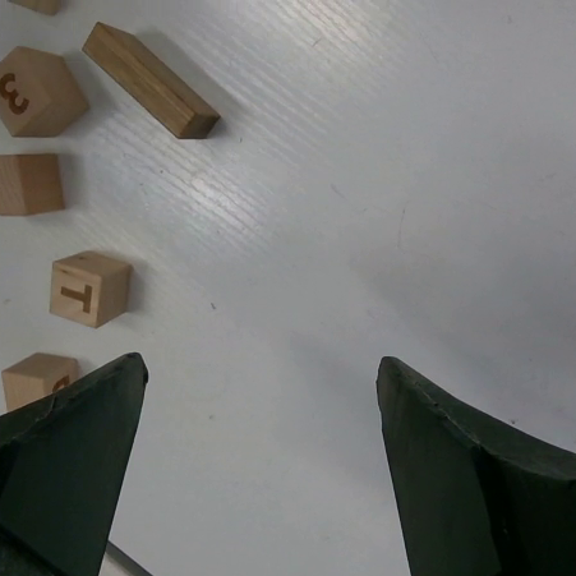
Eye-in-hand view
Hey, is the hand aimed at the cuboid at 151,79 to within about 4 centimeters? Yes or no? No
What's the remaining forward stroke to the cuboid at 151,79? Still 13.0 centimeters.
